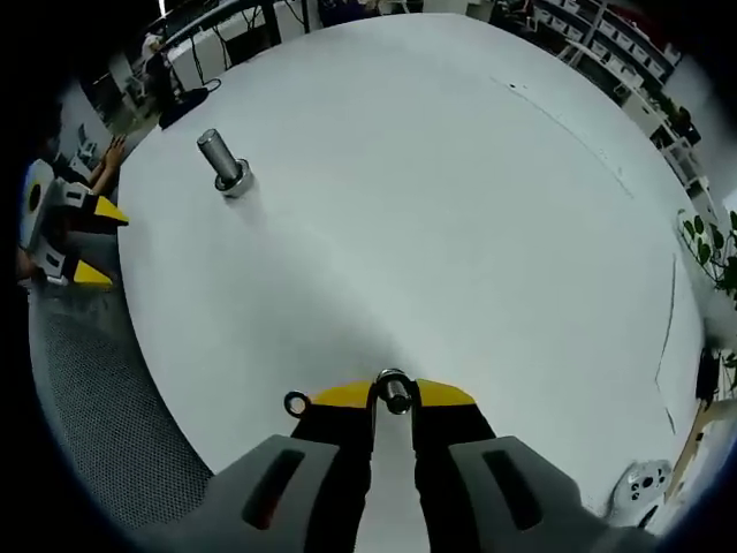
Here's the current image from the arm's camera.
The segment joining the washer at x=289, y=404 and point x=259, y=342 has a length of 0.047 metres.
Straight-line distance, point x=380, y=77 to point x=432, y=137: 0.147 metres.
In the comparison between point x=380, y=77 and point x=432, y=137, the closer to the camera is point x=432, y=137.
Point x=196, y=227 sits 0.174 metres from the camera.
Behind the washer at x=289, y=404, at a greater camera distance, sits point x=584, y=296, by 0.026 metres.
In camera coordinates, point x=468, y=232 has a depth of 0.173 metres.
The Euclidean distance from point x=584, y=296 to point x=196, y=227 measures 0.358 metres.
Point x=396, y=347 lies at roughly 0.147 metres from the camera.
